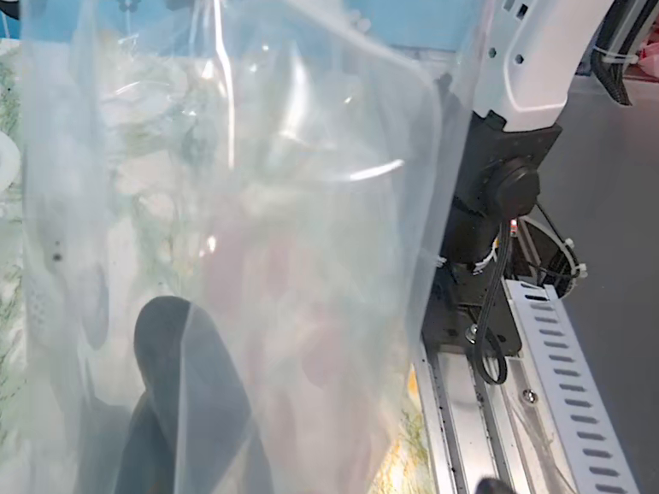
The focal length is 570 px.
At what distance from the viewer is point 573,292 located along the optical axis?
1.778 ft

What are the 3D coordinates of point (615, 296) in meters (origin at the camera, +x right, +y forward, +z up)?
(0.222, 0.550, -0.034)

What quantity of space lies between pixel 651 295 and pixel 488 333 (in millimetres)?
166

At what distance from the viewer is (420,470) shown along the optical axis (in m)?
0.41

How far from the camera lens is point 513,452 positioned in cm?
43.6

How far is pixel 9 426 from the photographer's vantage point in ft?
1.16

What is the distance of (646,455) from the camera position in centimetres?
46.0

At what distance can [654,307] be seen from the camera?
552 millimetres

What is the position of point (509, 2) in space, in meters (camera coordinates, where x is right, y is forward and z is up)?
(0.102, 0.367, 0.138)

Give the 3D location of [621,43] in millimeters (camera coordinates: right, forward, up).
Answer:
(324, 751, 226)

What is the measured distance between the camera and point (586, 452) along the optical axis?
0.45 m

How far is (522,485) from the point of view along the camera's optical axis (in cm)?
42.3

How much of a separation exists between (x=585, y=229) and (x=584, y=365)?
147mm

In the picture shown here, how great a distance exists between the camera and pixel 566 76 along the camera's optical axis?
1.257ft

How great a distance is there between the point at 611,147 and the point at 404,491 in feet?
1.49
